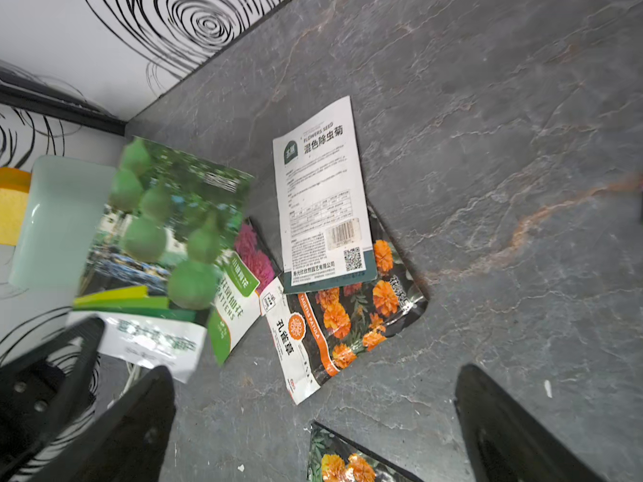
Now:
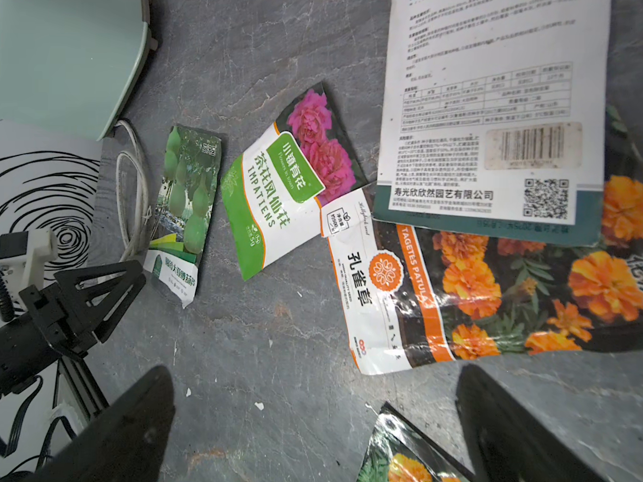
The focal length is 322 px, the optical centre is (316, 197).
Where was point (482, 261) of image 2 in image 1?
[338, 302]
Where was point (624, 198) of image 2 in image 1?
[382, 250]
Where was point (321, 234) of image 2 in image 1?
[261, 314]
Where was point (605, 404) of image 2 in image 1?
[405, 366]
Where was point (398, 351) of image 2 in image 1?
[310, 377]
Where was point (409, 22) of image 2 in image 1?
[285, 177]
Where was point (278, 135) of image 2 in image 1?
[228, 255]
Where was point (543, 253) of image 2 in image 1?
[361, 289]
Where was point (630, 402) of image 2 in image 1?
[411, 360]
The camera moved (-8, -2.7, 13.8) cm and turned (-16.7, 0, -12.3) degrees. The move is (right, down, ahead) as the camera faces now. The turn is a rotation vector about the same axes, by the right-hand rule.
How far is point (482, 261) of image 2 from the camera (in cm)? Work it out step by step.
Same point in image 1: (338, 302)
Lens distortion: small, but non-square pixels can throw off triangulation
Depth ≈ 17.4 cm
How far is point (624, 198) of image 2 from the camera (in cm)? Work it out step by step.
Same point in image 1: (382, 250)
Lens distortion: small
Corrected for the turn = (382, 250) rotated by (16.7, 0, 12.3) degrees = (379, 169)
Disparity in x = 379 - 624 = -245 px
Pixels from centre = 379 - 316 = 63 px
Depth = (focal length × move right - pixels from centre × move ahead) / disparity = (322 × (-8) - 63 × 13.8) / (-245) = (-2576 - 869.4) / (-245) = -3445.4 / (-245) = 14.1 cm
